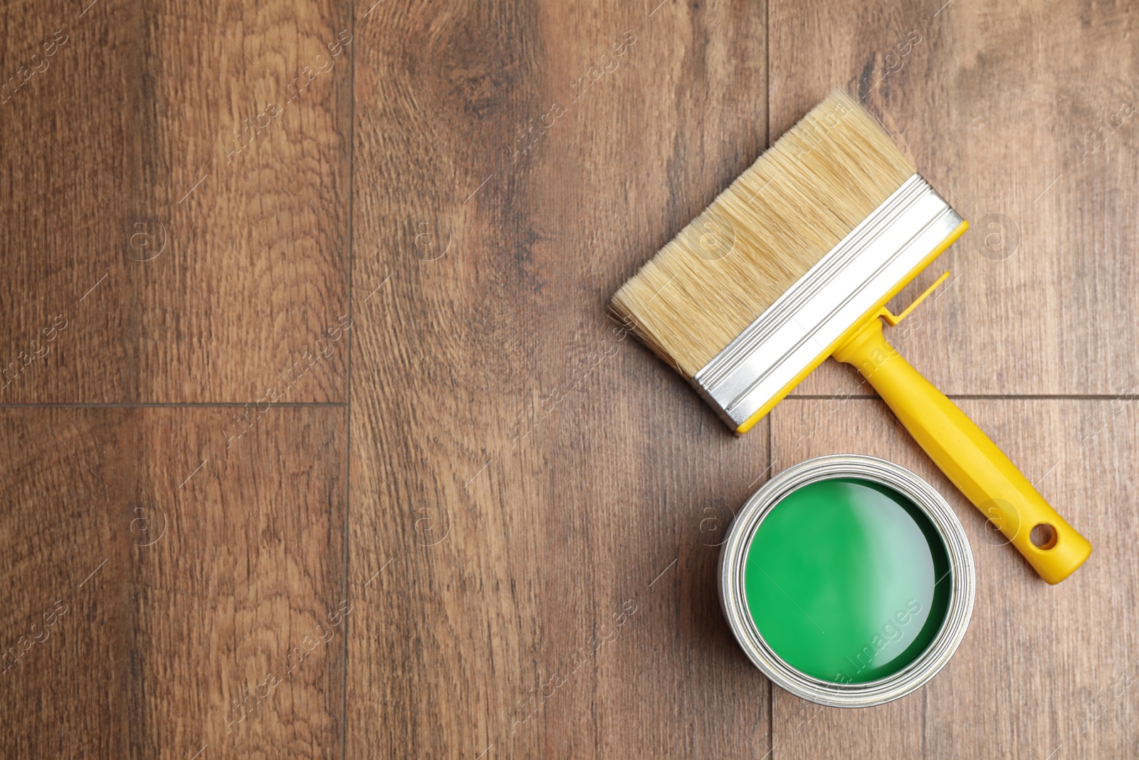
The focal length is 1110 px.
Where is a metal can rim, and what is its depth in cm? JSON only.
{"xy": [931, 512], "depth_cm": 40.2}
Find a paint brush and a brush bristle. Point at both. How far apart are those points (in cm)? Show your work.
Paint brush: at (829, 303), depth ~ 42.7 cm
Brush bristle: at (761, 233), depth ~ 43.4 cm
Gap in the image plane ~ 3.7 cm
Depth gap = 43.4 - 42.7 = 0.7 cm
Distance = sqrt(gap in the image plane**2 + depth gap**2) = sqrt(3.7**2 + 0.7**2) = 3.8 cm
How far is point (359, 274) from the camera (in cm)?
46.2
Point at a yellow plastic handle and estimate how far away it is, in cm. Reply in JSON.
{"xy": [966, 456], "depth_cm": 43.2}
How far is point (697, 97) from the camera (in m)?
0.465
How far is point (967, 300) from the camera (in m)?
0.462
